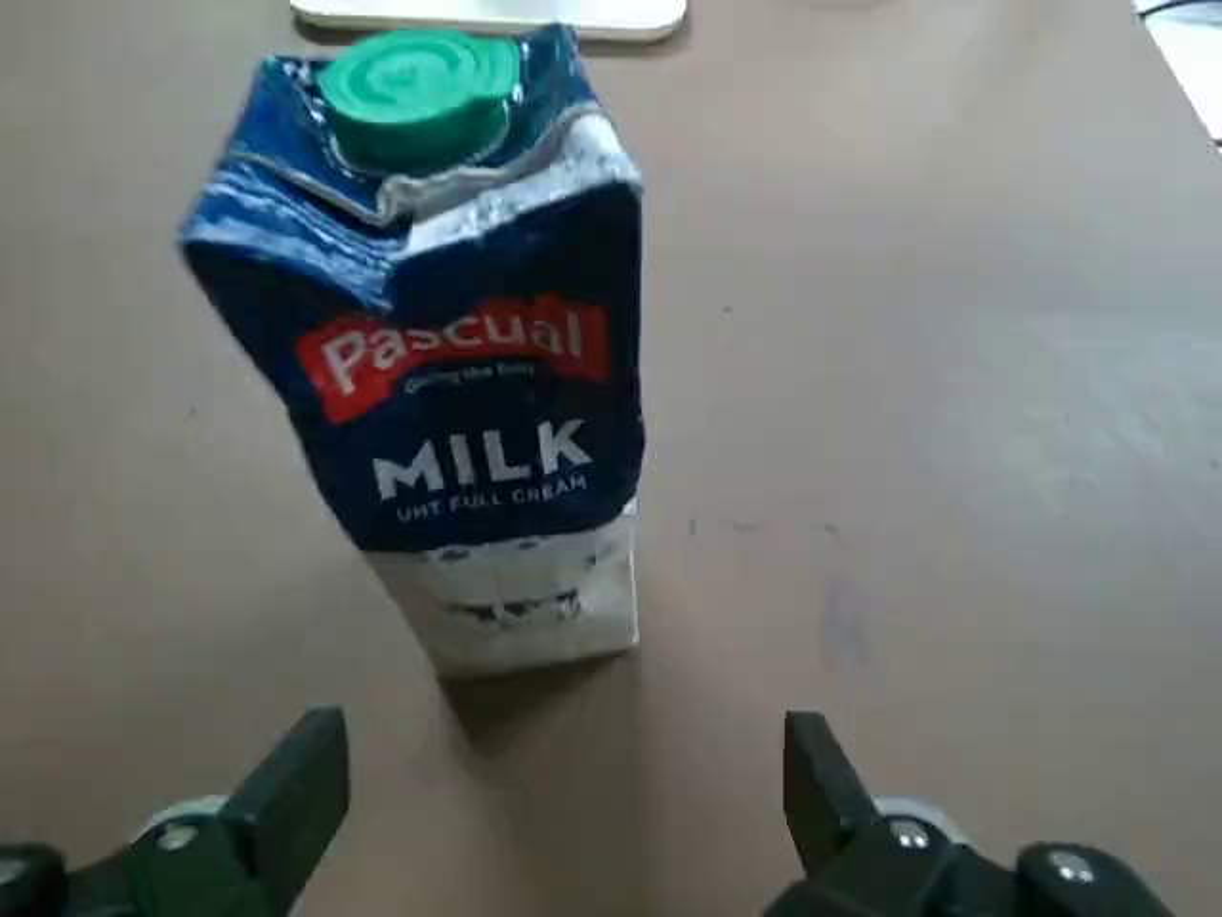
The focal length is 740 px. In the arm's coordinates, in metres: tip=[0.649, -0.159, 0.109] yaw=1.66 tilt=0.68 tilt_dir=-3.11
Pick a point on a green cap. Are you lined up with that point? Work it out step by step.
Green cap: pixel (413, 96)
Going straight down, the gripper lands at: (576, 795)
Offset right in the image ≈ -0.029 m
Offset up in the image ≈ 0.083 m
Image right, in the arm's axes = (cos(yaw), sin(yaw)) = (cos(1.66), sin(1.66)) = (-0.089, 0.996)
Image up, in the arm's axes = (-sin(yaw), cos(yaw)) = (-0.996, -0.089)
Move = offset right × image right + offset up × image up = -0.029 × (-0.089, 0.996) + 0.083 × (-0.996, -0.089) = (-0.080, -0.036) m
Goal = tip + move = (0.649, -0.159) + (-0.080, -0.036) = (0.569, -0.195) m
Distance to move = √((-0.080)² + (-0.036)²) = 0.088 m
Lined up (within 0.02 m)? 0.088 ≥ 0.02, so no
